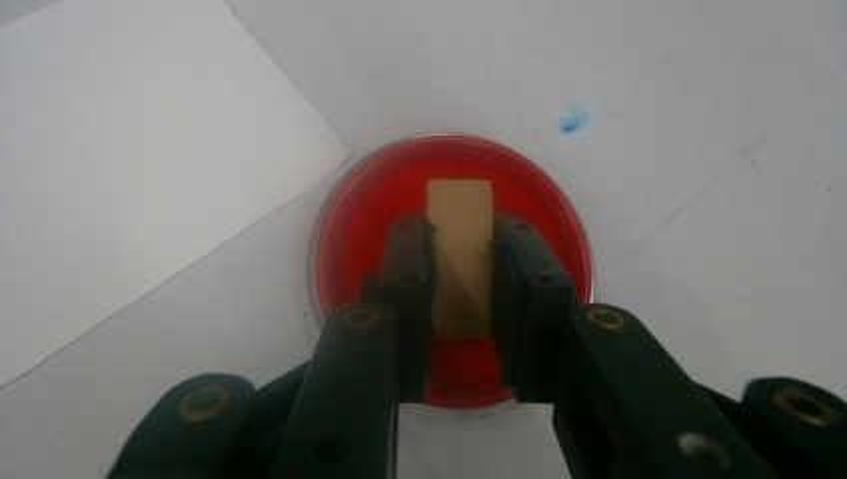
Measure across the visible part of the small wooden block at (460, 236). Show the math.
Real span ≈ 3.5 cm
Edge pixels: (460, 180), (460, 336)
Span in pixels = 336 - 180 = 156 px
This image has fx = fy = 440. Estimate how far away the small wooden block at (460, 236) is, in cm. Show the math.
Depth = focal length * real span / span in pixels = 440 * 3.5 / 156 = 9.9 cm
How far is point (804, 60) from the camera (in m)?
0.17
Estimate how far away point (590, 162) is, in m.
0.15
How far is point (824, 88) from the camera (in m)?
0.17
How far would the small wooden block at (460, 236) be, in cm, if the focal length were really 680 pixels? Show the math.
Depth = focal length * real span / span in pixels = 680 * 3.5 / 156 = 15.3 cm
